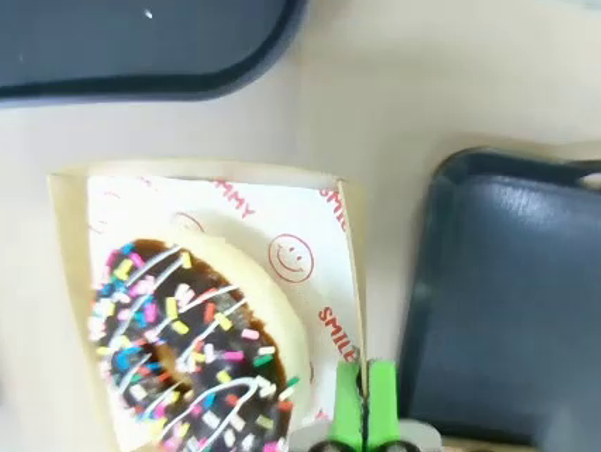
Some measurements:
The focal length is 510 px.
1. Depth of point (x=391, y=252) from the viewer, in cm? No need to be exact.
approximately 36cm
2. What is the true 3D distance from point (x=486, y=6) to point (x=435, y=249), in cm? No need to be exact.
approximately 17cm
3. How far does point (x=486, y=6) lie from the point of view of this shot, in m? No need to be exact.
approximately 0.29m
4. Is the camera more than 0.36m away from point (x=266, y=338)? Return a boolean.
false
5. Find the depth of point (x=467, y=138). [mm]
approximately 321mm
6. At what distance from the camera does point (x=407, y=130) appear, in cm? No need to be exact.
approximately 33cm
